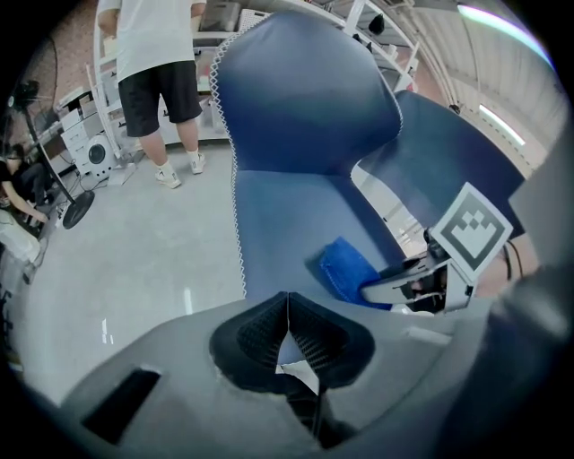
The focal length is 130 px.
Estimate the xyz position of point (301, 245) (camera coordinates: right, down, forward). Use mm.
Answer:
(25, 31, 232)

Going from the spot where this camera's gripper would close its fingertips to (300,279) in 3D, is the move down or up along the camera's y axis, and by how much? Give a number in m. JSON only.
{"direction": "down", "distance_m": 0.025}

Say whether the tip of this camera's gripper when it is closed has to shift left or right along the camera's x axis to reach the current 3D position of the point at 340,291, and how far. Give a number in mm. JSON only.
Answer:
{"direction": "right", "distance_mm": 71}

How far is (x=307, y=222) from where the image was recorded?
264 mm

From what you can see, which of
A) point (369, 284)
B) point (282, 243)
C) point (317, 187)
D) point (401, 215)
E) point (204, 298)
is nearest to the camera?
point (369, 284)

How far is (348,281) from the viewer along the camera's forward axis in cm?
17.5

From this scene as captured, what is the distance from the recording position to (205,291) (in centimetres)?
49.8

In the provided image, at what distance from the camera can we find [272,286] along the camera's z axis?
18.0 centimetres

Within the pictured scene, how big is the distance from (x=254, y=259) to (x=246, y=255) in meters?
0.015

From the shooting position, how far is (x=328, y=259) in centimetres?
19.4

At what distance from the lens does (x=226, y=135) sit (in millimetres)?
1013

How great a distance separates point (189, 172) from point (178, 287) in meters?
0.811

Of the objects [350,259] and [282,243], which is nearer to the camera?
[350,259]

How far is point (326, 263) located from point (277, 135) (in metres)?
0.272

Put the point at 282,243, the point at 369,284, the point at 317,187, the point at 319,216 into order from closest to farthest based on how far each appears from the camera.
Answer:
the point at 369,284 → the point at 282,243 → the point at 319,216 → the point at 317,187

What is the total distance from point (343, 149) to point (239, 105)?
277 mm

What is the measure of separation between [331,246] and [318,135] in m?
0.260

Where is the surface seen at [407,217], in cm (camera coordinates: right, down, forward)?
(111.3, -9.4, 100.3)

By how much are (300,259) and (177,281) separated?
1.984ft

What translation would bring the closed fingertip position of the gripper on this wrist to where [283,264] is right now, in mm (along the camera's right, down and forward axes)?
(-13, 5, 95)

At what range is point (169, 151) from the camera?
3.041 feet

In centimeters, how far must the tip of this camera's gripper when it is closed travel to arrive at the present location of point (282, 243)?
12.0

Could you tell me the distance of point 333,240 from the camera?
9.99 inches

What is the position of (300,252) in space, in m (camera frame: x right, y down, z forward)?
(0.023, 0.042, 0.224)

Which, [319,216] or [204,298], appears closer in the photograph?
[319,216]

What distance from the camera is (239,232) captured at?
0.736ft

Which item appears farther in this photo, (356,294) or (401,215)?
(401,215)
